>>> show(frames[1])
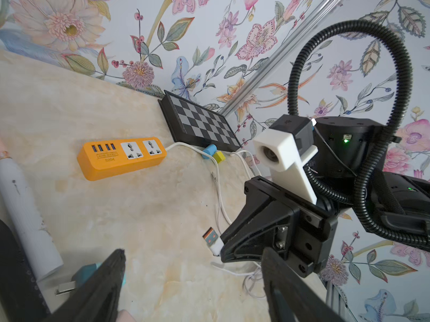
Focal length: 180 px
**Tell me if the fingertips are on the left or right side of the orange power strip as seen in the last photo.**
right

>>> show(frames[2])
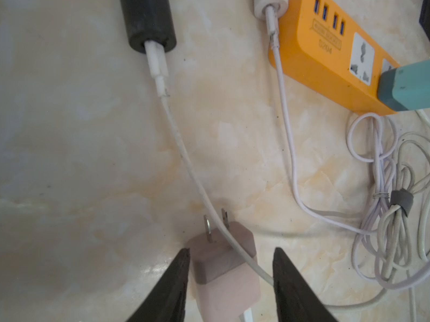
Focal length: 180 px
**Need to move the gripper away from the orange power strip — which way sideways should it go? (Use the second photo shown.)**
left

